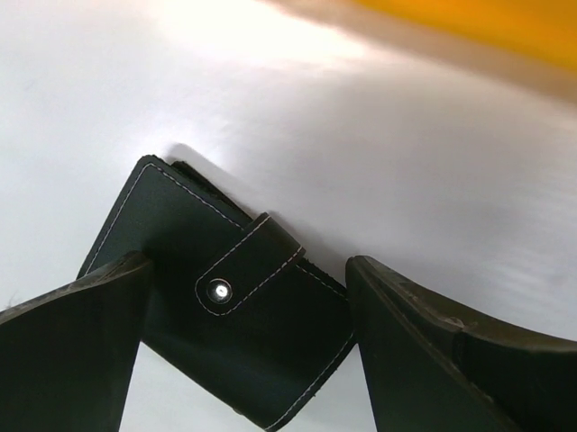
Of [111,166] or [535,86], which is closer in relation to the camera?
[535,86]

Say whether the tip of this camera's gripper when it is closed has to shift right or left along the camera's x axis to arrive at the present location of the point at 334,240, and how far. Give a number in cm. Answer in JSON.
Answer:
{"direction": "right", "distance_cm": 3.3}

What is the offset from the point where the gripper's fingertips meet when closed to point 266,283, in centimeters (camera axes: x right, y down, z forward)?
(0.7, 0.9, 0.2)

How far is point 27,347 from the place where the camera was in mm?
64

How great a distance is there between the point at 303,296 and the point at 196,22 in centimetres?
11.0

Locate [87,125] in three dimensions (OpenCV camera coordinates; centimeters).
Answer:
(-8.5, -3.8, 15.6)

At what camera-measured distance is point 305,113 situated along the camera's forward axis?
0.143 meters

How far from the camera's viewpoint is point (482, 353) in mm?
65

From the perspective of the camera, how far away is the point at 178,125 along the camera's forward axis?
0.151 m

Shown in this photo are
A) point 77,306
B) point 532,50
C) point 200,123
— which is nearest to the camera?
point 77,306

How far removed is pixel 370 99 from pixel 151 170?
0.084 metres

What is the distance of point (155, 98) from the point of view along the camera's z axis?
149mm

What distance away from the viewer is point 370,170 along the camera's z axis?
0.146 meters

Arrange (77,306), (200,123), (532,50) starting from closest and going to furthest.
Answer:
(77,306) → (532,50) → (200,123)

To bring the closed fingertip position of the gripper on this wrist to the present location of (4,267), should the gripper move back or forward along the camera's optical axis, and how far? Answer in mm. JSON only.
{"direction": "forward", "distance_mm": 35}

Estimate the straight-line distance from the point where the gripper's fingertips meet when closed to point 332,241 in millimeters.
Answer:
34

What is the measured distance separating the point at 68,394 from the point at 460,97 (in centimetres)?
14.2

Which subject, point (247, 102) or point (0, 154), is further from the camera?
point (0, 154)

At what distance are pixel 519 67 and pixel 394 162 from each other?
0.048 metres

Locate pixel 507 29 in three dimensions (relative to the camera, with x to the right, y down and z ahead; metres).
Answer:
(0.067, -0.058, 0.125)

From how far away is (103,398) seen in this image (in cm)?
9.8

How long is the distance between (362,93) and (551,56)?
0.057m

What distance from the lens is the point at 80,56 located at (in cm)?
14.8

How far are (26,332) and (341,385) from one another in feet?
0.455

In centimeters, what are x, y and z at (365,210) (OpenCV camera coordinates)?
(2.9, -0.2, 15.0)

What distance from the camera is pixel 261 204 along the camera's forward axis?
0.155 m

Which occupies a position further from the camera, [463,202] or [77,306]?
[463,202]
